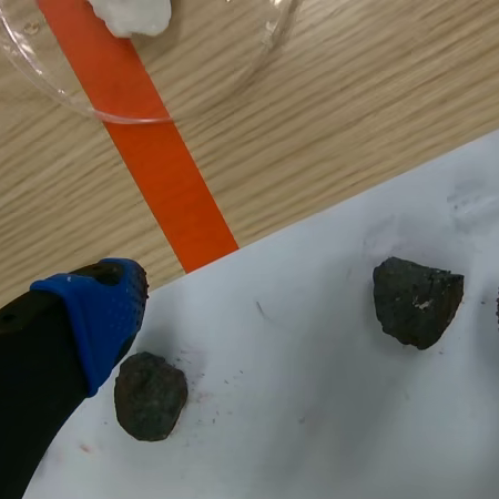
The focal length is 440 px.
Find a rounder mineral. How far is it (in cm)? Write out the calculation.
Position in the image: (150, 395)
Endpoints: (128, 433), (165, 359)
Apparent size = √((165 - 128)² + (433 - 359)²) = 83 px
Actual size ≈ 2.6 cm
Distance = focal length · actual size / apparent size = 440 · 2.6 / 83 = 13.8 cm
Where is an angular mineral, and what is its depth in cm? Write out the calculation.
Position in the image: (416, 301)
Endpoints: (373, 294), (453, 315)
Apparent size = √((453 - 373)² + (315 - 294)²) = 83 px
Actual size ≈ 2.3 cm
Distance = focal length · actual size / apparent size = 440 · 2.3 / 83 = 12.2 cm
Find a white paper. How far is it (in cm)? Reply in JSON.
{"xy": [358, 445], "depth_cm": 15.1}
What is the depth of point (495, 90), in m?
0.115
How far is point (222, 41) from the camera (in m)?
0.120
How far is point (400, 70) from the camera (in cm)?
11.7
